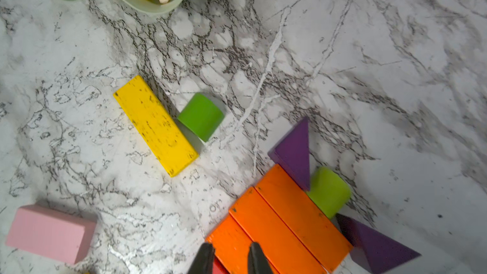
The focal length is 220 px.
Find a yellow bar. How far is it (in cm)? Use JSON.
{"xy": [173, 150], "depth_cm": 18.9}
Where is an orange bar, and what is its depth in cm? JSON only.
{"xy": [308, 223], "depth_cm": 18.3}
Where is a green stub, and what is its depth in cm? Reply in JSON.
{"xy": [201, 115], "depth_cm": 19.3}
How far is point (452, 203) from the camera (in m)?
0.199
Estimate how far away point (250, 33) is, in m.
0.224
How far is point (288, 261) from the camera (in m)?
0.179
